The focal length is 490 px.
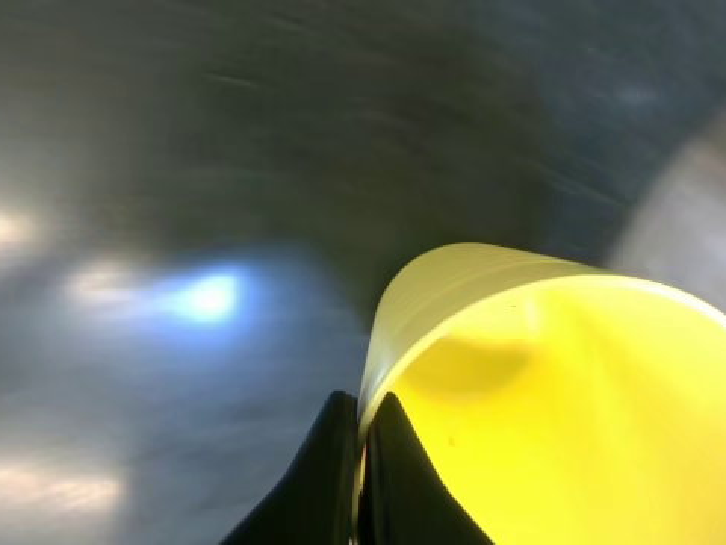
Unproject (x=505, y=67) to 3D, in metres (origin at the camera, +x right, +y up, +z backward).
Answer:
(0.045, 0.065, -0.159)

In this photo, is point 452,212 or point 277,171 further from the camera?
point 452,212

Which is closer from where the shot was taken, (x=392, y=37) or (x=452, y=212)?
(x=392, y=37)

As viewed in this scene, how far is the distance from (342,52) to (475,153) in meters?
0.055

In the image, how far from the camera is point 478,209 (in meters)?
0.172

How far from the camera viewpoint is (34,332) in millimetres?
137

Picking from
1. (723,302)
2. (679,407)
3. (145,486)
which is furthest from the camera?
(723,302)

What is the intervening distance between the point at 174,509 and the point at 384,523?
14.0 cm

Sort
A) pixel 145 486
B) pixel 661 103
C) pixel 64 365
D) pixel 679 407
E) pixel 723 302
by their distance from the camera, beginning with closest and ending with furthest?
pixel 679 407
pixel 64 365
pixel 145 486
pixel 661 103
pixel 723 302

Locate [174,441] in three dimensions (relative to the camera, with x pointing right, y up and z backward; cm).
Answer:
(-6.4, -5.7, -16.3)

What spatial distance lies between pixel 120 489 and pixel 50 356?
54 millimetres

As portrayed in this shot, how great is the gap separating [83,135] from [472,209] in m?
0.121

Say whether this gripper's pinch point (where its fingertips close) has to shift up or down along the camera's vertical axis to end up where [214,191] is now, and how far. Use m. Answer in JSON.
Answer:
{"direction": "up", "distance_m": 0.059}

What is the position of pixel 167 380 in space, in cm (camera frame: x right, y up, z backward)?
(-6.3, -3.5, -15.5)

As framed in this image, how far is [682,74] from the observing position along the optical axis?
184mm

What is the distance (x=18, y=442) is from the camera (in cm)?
14.4

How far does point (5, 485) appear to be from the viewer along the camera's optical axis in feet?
0.480

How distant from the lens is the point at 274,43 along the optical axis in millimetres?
132

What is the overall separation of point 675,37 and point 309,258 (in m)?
0.151

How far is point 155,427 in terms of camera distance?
0.159 meters

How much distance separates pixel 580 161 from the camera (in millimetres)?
180

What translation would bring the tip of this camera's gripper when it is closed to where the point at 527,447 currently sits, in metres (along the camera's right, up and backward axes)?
(0.051, -0.013, -0.043)

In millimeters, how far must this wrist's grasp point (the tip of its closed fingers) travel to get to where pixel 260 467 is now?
94

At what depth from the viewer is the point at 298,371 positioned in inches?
6.65

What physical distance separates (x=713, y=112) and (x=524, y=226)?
89 millimetres

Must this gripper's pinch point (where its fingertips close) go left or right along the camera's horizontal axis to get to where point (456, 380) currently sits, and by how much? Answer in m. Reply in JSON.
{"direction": "right", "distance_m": 0.035}
